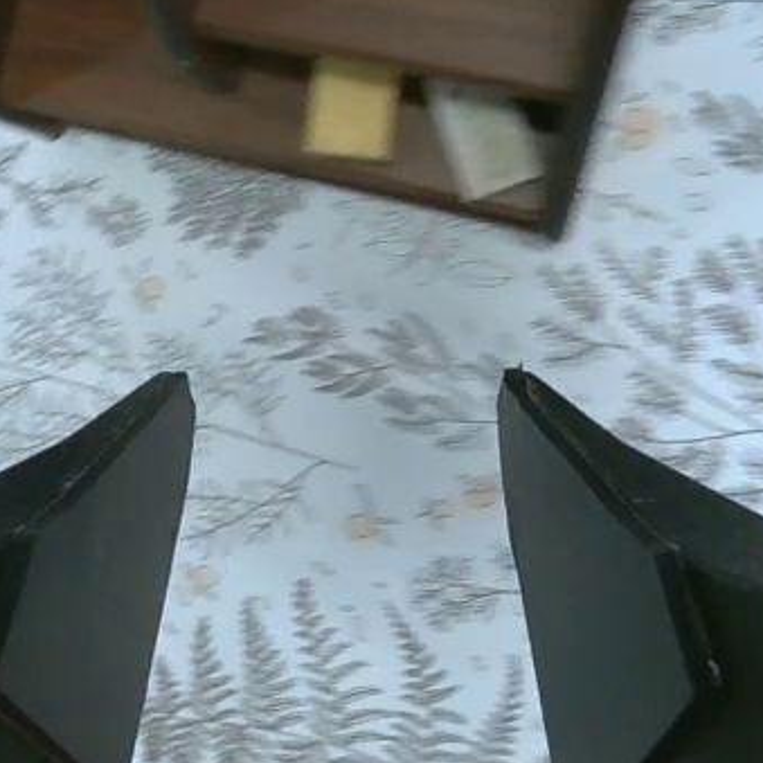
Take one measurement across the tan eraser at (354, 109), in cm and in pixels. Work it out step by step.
True size ≈ 2.5 cm
Edge pixels: (307, 105), (397, 114)
Size in the image = √((397 − 307)² + (114 − 105)²) = 90 px
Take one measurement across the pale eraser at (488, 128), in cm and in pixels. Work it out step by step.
True size ≈ 2.2 cm
Edge pixels: (443, 146), (523, 116)
Size in the image = √((523 − 443)² + (146 − 116)²) = 85 px
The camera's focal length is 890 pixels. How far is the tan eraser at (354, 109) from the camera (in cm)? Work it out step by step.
Distance from the camera = focal length × true size / size in the image = 890 × 2.5 / 90 = 24.7 cm
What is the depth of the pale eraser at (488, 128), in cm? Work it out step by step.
Distance from the camera = focal length × true size / size in the image = 890 × 2.2 / 85 = 23.0 cm
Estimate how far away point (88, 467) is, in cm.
9.9
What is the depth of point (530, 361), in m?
0.285
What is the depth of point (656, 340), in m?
0.279
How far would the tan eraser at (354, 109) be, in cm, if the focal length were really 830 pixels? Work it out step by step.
Distance from the camera = focal length × true size / size in the image = 830 × 2.5 / 90 = 23.1 cm
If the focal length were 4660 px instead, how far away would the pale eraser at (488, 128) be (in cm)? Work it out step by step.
Distance from the camera = focal length × true size / size in the image = 4660 × 2.2 / 85 = 120.6 cm
